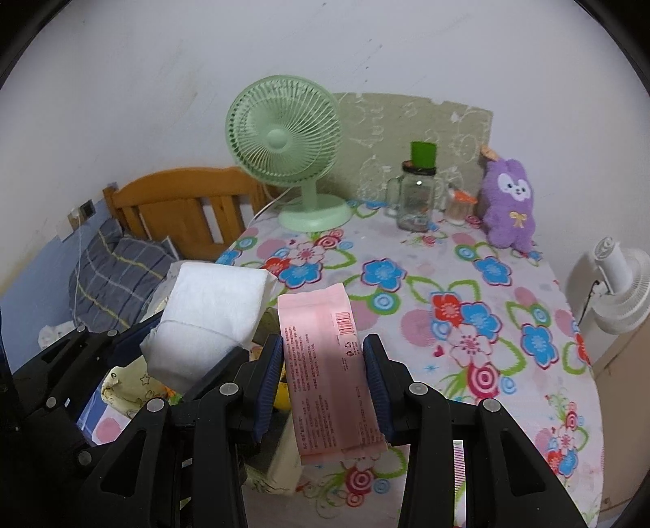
Of point <193, 351> and point <489, 335>, which sits deeper in the scene? -> point <489, 335>
What is the Euclidean distance between point <489, 335> and point <245, 381>? -> around 336 millimeters
how far away is point <225, 397> from the camera in this shot -> around 72 millimeters
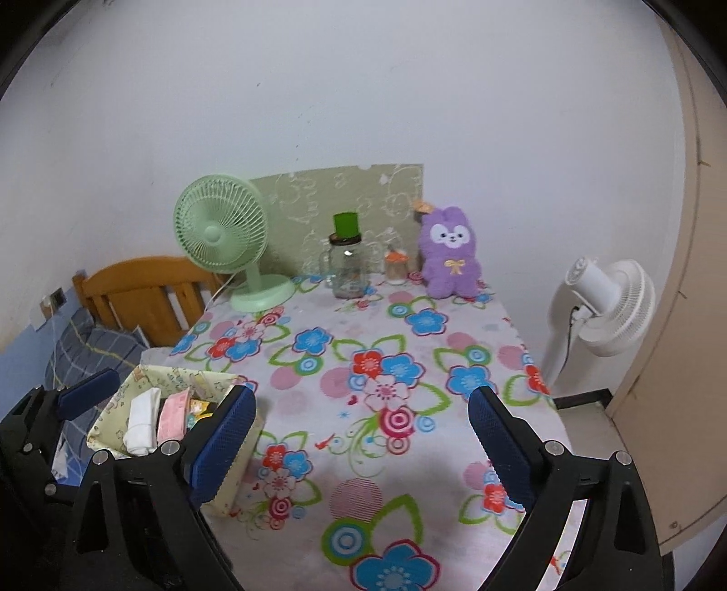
Of point <440, 145> and point <524, 286>, which sits deeper in the scene? -> point <524, 286>
What is the Euclidean distance between point <440, 145> and point <315, 379>? -> around 575 millimeters
how far away is point <176, 422> from the camera in this shot -> around 246 millimeters
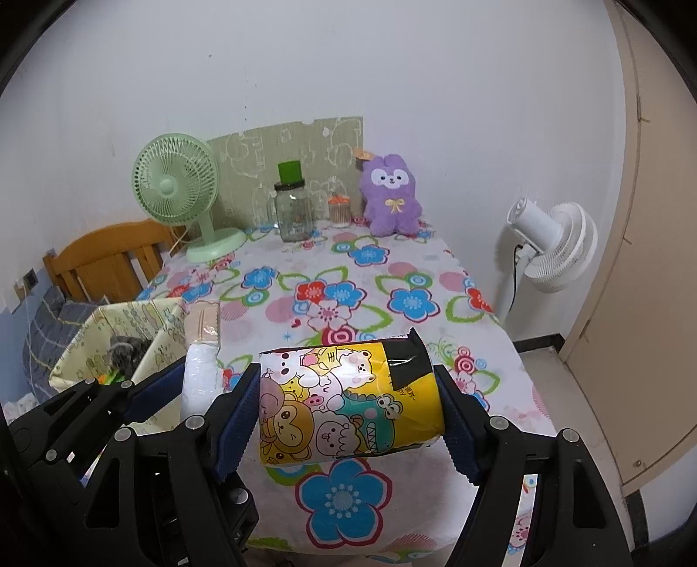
Of point <141, 236> and point <288, 494>, which sits deeper in the scene? -> point <141, 236>
What is the Euclidean distance between point <397, 401> and point <141, 236>? -> around 928 millimeters
how far away is point <134, 239> from the camera in this shot -> around 673 millimeters
